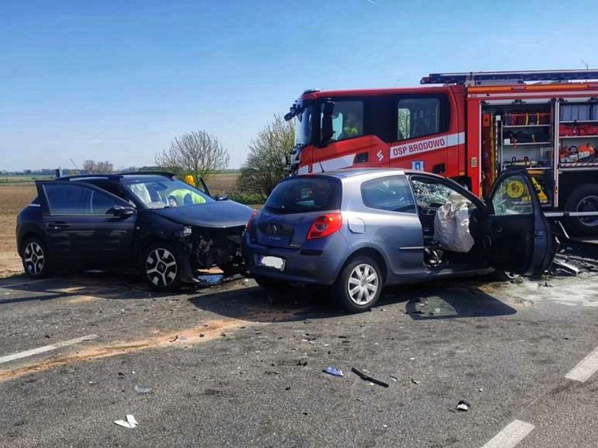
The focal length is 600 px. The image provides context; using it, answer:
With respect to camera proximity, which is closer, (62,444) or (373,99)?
(62,444)

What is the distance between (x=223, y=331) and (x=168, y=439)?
244cm

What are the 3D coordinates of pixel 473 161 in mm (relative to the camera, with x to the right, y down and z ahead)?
(3319, -1189, 11626)

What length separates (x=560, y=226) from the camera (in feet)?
29.7

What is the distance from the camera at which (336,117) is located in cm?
1143

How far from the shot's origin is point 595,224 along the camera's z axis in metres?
12.6

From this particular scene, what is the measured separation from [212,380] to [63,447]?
1.33 metres

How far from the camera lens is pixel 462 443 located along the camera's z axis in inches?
141

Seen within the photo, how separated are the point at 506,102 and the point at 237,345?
329 inches

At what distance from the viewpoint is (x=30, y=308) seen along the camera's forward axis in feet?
24.0

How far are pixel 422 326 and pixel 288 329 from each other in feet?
4.44

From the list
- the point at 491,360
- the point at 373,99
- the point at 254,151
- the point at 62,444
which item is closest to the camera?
the point at 62,444

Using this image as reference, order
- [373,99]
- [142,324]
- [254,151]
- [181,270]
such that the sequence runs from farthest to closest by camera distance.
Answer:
[254,151] → [373,99] → [181,270] → [142,324]

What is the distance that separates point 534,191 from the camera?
6.92 m

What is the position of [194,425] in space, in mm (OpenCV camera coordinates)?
(-668, 1294, 3818)

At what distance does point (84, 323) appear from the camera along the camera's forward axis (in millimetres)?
6492

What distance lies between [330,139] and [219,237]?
422 centimetres

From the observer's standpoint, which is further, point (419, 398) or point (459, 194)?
point (459, 194)

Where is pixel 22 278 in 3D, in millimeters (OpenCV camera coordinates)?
(-4597, 908, 9799)

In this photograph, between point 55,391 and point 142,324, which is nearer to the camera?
point 55,391

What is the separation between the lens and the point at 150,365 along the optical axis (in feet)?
16.5

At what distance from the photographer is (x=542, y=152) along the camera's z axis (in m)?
11.9

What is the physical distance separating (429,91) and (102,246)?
676cm
